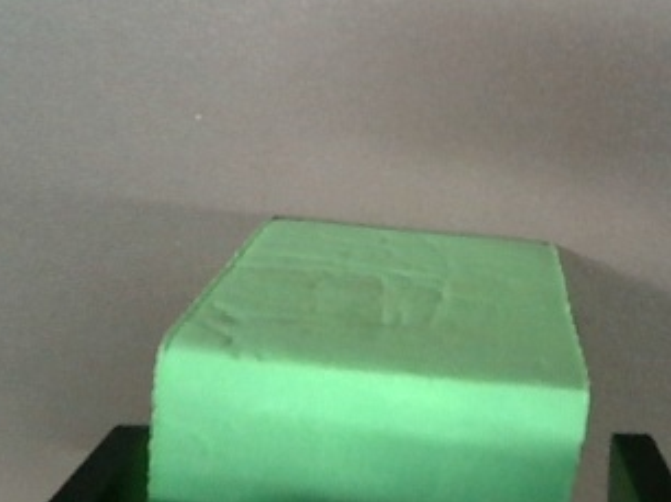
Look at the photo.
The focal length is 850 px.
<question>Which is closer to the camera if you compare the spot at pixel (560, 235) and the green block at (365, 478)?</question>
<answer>the green block at (365, 478)</answer>
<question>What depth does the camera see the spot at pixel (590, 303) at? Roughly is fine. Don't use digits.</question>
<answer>seventeen centimetres</answer>
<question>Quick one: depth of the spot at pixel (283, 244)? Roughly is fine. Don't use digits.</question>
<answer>sixteen centimetres</answer>
